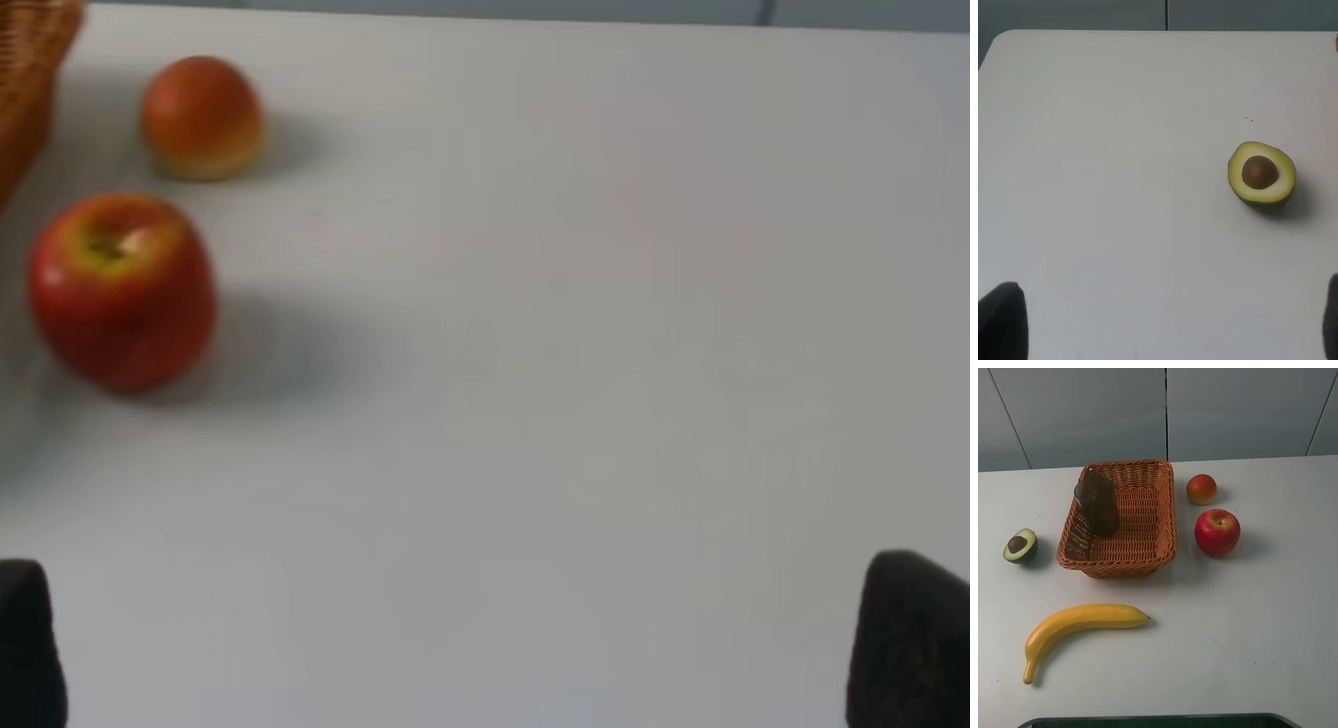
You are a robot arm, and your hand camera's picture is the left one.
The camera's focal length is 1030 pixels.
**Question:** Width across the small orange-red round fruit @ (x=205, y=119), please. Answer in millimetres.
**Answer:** 65 mm.

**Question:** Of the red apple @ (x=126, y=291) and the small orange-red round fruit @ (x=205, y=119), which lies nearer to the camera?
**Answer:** The red apple.

